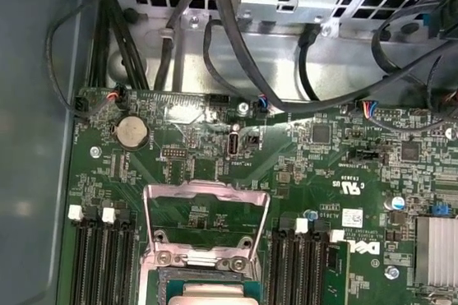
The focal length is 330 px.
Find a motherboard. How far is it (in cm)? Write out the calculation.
Position in the image: (326, 209)
Edges: (65, 222), (452, 248)
Size in the image = √((452 - 65)² + (248 - 222)²) = 388 px
Physical size ≈ 23.6 cm
Distance from the camera = focal length × physical size / size in the image = 330 × 23.6 / 388 = 20.1 cm
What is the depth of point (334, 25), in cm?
22.9
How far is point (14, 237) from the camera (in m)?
0.160
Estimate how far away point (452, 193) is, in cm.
20.7
